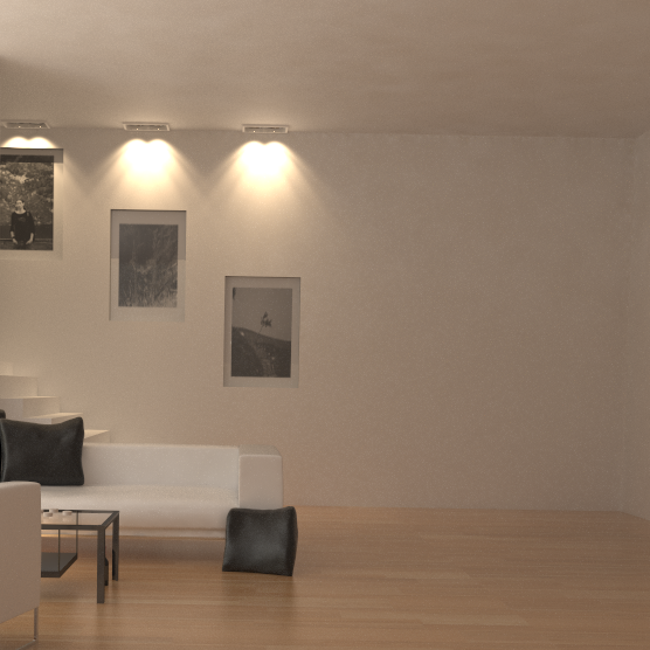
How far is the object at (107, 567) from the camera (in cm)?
615.2
